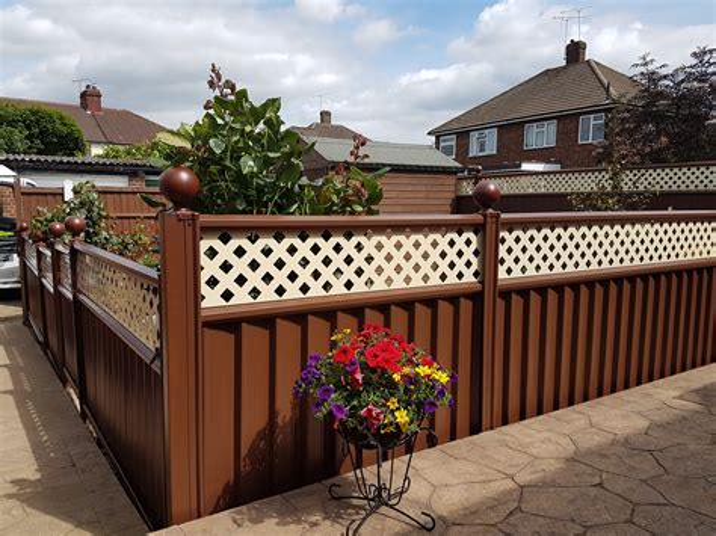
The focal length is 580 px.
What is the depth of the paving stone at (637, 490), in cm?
269.7
